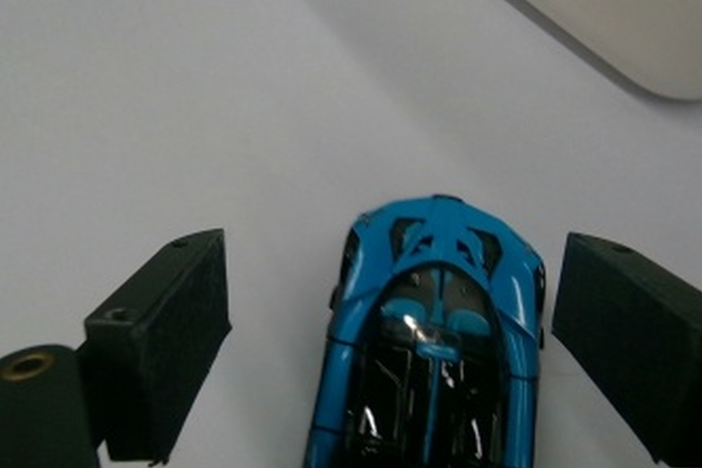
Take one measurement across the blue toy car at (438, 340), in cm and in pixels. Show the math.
True size: about 6.4 cm
Edge pixels: (328, 332), (541, 348)
Apparent size = sqrt((541 - 328)^2 + (348 - 332)^2) = 214 px
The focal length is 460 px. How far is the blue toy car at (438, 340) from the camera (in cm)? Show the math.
Distance from the camera = focal length * true size / apparent size = 460 * 6.4 / 214 = 13.8 cm
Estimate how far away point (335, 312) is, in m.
0.14
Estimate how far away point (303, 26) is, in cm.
23.0
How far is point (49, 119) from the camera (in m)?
0.21
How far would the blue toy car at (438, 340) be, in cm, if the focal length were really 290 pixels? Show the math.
Distance from the camera = focal length * true size / apparent size = 290 * 6.4 / 214 = 8.7 cm
